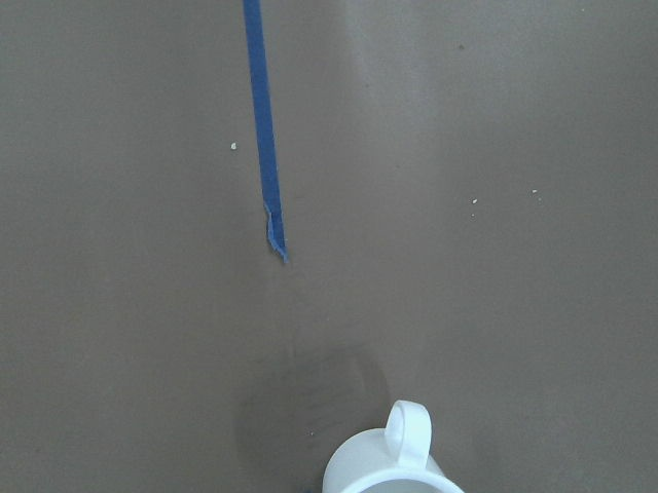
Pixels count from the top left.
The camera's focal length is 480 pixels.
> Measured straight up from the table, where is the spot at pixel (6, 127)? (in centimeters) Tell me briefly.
It's 0.0 cm up.
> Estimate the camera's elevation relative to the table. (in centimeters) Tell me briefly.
It's 26.5 cm up.
